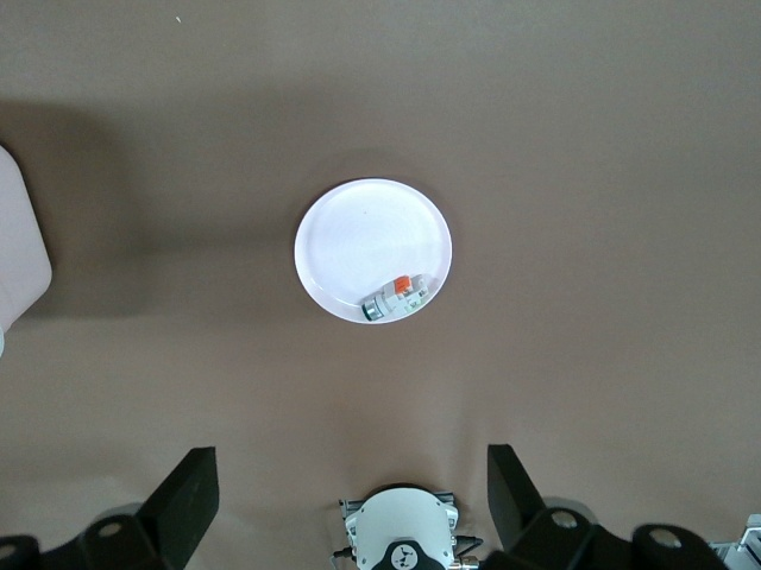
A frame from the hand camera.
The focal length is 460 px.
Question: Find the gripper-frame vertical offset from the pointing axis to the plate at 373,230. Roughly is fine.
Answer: 3 inches up

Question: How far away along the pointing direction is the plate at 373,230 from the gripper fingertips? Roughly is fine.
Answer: Approx. 15 inches

